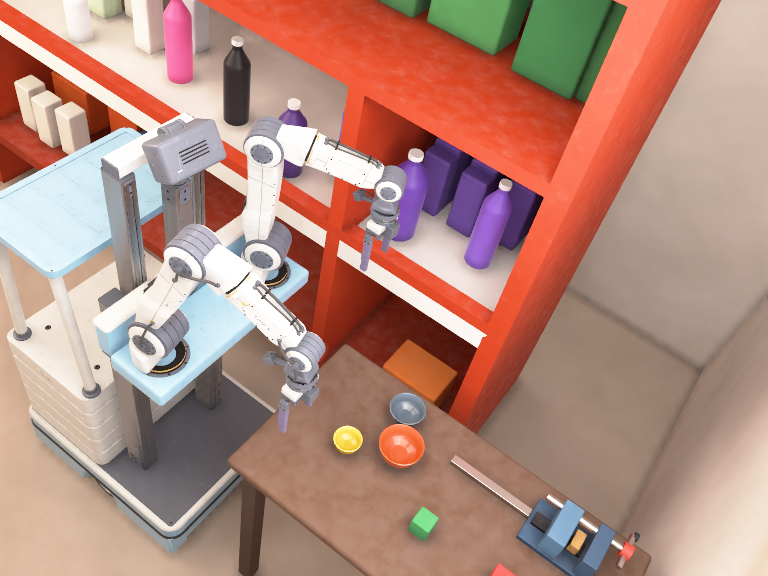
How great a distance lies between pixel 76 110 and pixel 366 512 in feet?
6.99

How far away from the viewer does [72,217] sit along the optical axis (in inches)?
72.09

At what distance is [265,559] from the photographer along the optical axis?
2.49 metres

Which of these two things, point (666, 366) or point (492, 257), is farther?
point (666, 366)

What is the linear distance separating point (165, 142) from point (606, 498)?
221.2 cm

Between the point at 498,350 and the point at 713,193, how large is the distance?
1388 mm

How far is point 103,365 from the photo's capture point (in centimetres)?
217.0

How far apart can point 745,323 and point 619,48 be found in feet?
6.87

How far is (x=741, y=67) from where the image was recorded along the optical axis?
254.8cm

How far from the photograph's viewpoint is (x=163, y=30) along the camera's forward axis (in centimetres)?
260.2

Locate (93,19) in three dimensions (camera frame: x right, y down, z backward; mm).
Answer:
(-1075, -993, -2709)

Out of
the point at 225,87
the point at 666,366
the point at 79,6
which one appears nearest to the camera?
the point at 225,87

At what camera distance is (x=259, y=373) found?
297.1 centimetres

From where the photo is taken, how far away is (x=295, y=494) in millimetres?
1814

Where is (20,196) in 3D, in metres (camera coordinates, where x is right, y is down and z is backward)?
(-0.917, -0.231, -1.848)

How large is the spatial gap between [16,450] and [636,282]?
2.62 metres

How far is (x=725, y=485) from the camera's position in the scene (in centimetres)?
182.1

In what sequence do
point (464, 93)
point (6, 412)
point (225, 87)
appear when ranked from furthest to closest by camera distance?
1. point (6, 412)
2. point (225, 87)
3. point (464, 93)

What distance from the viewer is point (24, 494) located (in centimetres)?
250.0

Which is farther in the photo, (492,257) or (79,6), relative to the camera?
(79,6)

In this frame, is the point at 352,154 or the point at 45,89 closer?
the point at 352,154

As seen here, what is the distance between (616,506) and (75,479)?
2010 mm

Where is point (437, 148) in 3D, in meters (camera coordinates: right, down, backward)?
(0.159, -0.416, -2.182)
